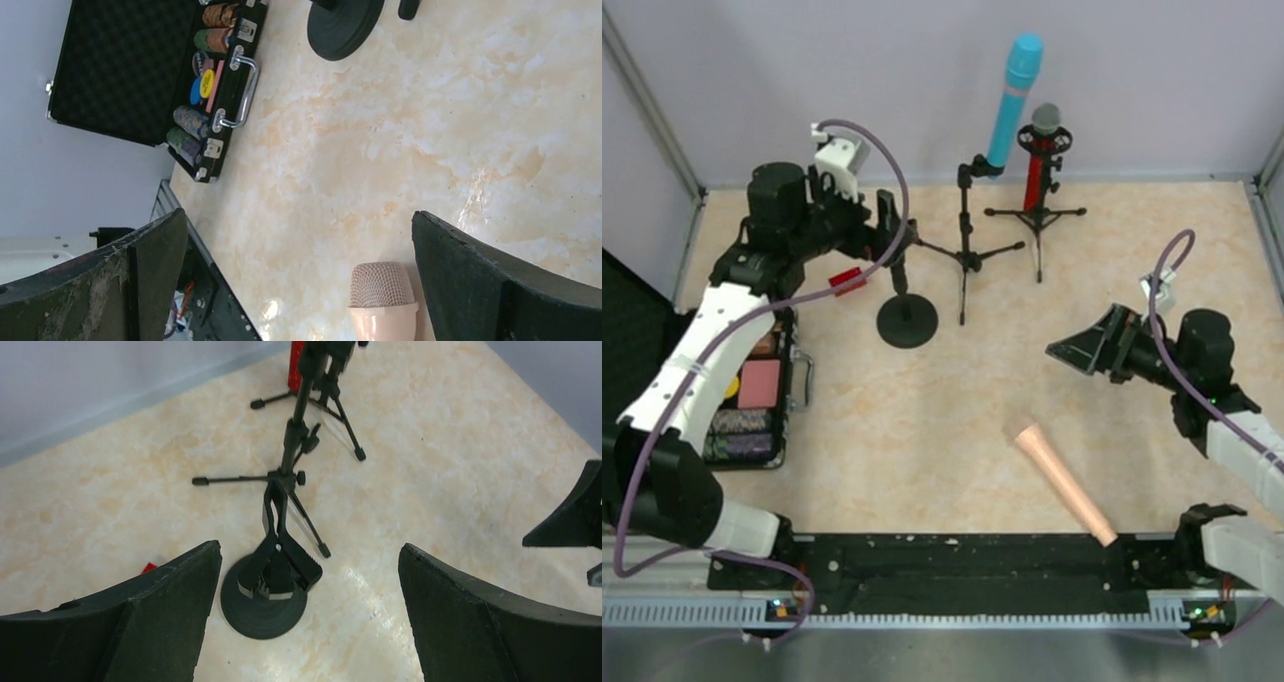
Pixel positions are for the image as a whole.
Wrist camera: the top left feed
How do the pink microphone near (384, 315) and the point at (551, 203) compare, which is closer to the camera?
The point at (551, 203)
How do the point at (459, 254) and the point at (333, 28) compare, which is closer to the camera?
The point at (459, 254)
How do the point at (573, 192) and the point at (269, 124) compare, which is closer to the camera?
The point at (573, 192)
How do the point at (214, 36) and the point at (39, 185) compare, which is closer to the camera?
The point at (214, 36)
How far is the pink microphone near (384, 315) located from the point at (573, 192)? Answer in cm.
13.4 cm
